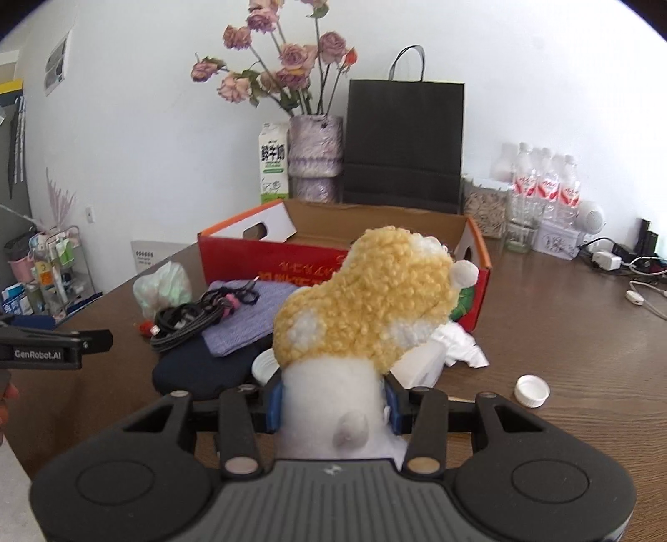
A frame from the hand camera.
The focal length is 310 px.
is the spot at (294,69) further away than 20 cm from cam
yes
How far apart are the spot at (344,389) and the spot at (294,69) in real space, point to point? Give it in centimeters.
around 61.6 cm
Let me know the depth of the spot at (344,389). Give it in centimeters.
around 10.3 cm
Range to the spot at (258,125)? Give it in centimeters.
around 75.5 cm
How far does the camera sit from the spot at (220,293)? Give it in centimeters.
around 25.2 cm
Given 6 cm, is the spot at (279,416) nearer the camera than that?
no
